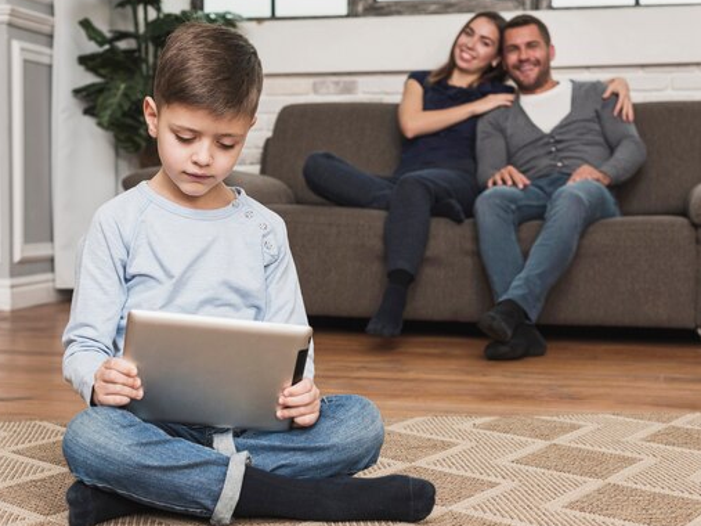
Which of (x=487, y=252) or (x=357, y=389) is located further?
(x=487, y=252)

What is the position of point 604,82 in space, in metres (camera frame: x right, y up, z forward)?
(0.83, 0.59, 3.48)

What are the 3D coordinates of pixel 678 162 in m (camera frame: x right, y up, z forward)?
(1.02, 0.31, 3.32)

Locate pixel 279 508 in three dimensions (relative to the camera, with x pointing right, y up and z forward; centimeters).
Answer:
(-8, -28, 123)

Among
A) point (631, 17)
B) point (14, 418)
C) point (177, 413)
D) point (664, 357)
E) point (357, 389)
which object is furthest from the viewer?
point (631, 17)

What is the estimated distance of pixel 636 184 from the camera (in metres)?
3.31

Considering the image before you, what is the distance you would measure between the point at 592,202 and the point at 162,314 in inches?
77.0

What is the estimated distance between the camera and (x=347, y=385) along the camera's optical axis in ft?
7.36

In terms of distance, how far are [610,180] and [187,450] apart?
2.11 metres

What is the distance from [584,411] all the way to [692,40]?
2037 mm

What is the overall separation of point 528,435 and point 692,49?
2269 mm

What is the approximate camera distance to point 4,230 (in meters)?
3.65

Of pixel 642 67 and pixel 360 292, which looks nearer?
pixel 360 292

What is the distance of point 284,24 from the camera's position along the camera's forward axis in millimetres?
3872

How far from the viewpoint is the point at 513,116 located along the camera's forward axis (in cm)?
324

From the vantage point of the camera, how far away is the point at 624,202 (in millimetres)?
3312

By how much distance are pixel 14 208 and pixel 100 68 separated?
1.92ft

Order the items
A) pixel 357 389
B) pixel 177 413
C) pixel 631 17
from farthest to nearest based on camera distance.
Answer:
pixel 631 17 > pixel 357 389 > pixel 177 413

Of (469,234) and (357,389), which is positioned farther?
(469,234)

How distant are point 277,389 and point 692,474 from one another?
0.65 metres

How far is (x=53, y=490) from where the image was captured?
1.39 meters

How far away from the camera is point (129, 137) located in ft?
12.4

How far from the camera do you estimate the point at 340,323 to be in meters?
3.37
